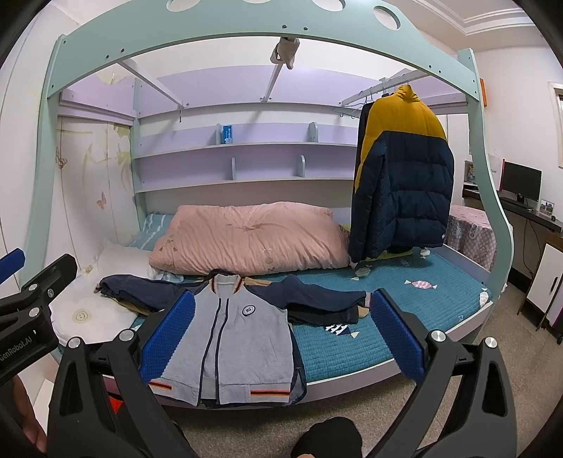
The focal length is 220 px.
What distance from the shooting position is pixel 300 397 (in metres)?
0.45

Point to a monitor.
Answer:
[521,183]

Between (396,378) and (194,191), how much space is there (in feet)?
5.43

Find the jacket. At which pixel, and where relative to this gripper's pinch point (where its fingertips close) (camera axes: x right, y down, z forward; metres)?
(327, 314), offset (0.158, 0.258, 0.572)

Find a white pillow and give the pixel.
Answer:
[95, 310]

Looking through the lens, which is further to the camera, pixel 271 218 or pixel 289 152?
pixel 289 152

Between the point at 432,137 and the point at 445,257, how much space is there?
699 millimetres

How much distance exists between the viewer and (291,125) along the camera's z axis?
137.8cm

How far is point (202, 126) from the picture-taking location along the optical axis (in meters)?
1.30

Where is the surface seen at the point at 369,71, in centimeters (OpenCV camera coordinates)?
(71.5, -128.2, 130.2)

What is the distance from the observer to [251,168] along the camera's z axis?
1.40 meters

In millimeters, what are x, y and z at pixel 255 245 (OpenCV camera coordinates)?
(-120, 71, 958)

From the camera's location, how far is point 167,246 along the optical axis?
0.91 meters

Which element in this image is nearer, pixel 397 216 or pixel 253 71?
pixel 397 216

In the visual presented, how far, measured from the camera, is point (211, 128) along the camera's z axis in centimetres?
129.3

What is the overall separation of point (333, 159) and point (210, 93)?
3.230 ft

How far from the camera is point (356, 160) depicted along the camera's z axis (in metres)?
0.90

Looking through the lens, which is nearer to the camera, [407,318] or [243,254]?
[407,318]

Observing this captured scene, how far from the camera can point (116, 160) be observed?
0.99 meters

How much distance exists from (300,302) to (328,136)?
47.64 inches
